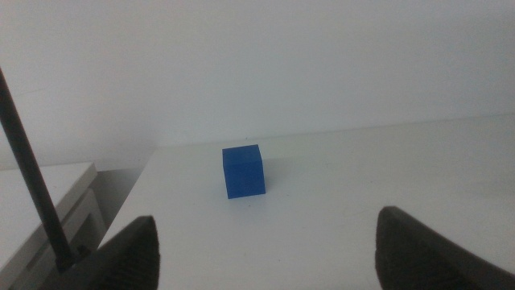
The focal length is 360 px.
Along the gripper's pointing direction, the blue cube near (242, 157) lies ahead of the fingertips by 14 inches.
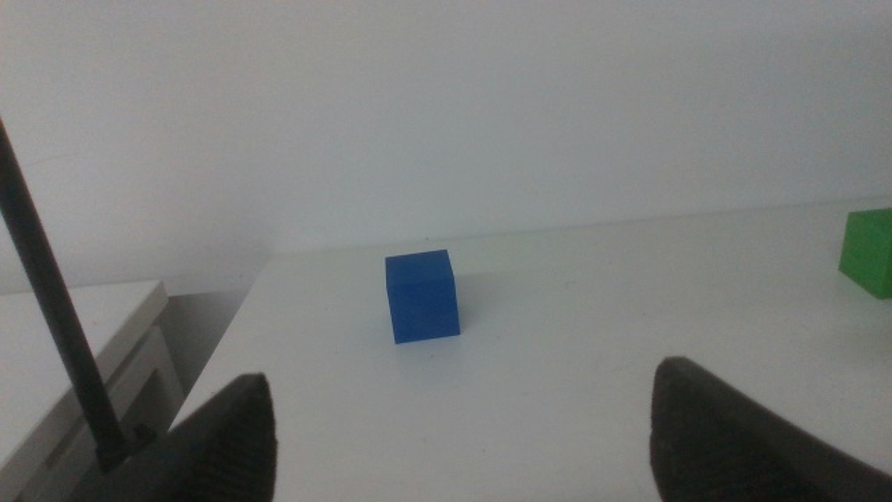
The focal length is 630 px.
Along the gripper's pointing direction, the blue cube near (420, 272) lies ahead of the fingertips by 14 inches.
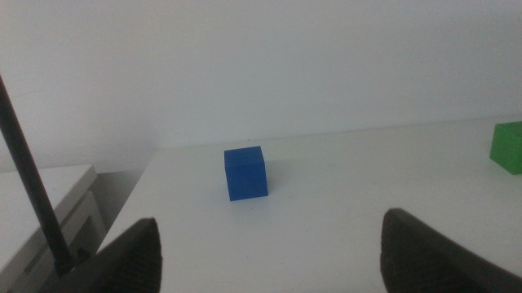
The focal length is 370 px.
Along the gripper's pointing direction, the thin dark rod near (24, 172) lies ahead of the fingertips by 11 inches.
